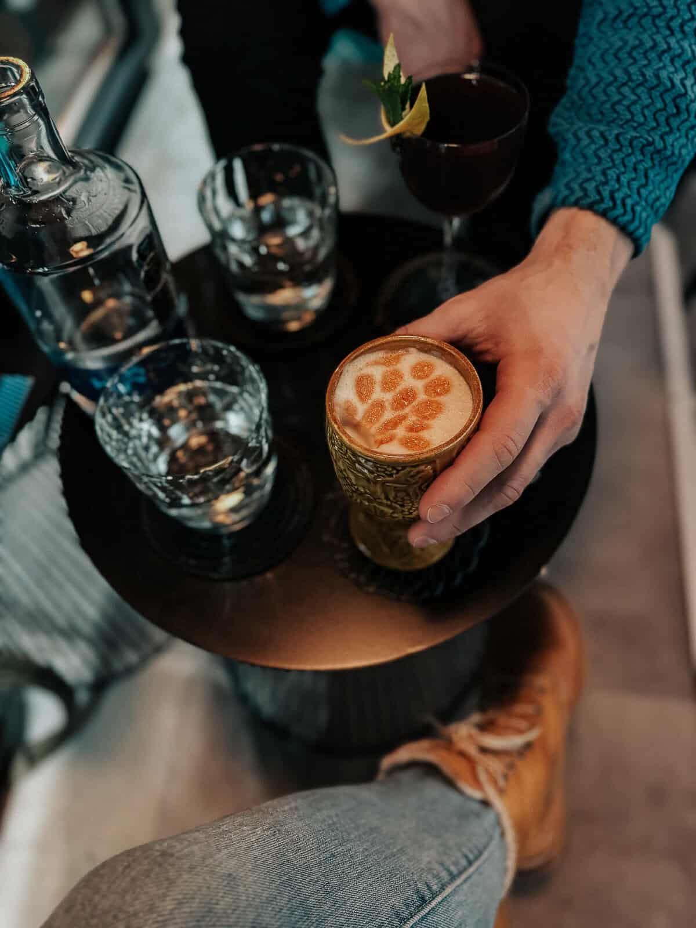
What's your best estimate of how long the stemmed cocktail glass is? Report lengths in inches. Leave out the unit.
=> 5.6
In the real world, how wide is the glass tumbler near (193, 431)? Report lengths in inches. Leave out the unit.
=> 3.5
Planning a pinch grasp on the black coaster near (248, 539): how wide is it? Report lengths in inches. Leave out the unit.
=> 3.3
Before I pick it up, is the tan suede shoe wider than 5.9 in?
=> no
